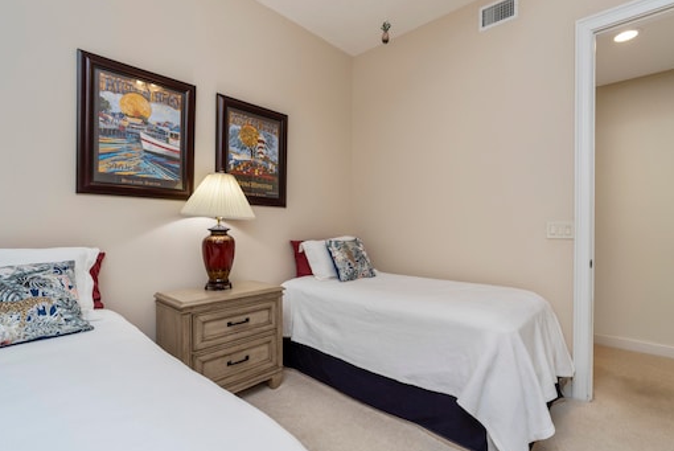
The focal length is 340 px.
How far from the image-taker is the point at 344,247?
2.76 metres

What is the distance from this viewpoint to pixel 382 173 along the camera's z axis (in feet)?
10.8

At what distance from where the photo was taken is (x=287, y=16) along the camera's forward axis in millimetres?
2920

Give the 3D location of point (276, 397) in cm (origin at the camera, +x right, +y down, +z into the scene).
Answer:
(-37, 109, 219)

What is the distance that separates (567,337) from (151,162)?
9.52 ft

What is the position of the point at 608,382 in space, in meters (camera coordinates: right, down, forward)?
(1.93, 1.11, 2.24)

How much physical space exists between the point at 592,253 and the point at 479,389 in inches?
51.2

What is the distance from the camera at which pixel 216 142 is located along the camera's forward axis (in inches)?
98.9

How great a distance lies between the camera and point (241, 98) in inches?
104

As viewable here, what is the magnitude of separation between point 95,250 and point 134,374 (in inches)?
43.6

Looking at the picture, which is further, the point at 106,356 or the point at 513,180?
the point at 513,180

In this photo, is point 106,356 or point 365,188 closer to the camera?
point 106,356

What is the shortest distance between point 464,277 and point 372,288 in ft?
2.80

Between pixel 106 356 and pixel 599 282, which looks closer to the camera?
pixel 106 356

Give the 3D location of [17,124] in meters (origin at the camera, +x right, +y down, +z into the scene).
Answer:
(-1.55, -0.49, 1.79)

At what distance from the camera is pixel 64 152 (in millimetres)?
1917

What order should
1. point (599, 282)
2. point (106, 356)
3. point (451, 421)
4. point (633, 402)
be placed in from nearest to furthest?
point (106, 356) < point (451, 421) < point (633, 402) < point (599, 282)

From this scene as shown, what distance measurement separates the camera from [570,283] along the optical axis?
2102mm

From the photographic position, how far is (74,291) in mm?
1616

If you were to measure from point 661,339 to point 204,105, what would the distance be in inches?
164

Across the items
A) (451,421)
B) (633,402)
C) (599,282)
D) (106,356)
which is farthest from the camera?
(599,282)

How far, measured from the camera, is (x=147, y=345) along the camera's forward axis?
4.49 feet

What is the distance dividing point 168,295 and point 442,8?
9.59 ft
